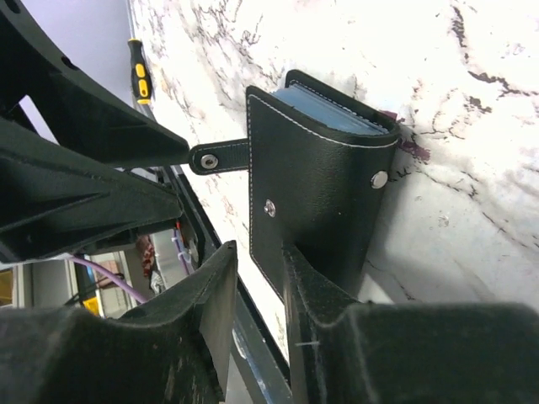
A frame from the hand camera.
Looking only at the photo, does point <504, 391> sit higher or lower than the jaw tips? lower
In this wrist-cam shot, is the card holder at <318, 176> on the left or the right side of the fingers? right
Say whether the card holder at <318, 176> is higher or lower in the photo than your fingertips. higher
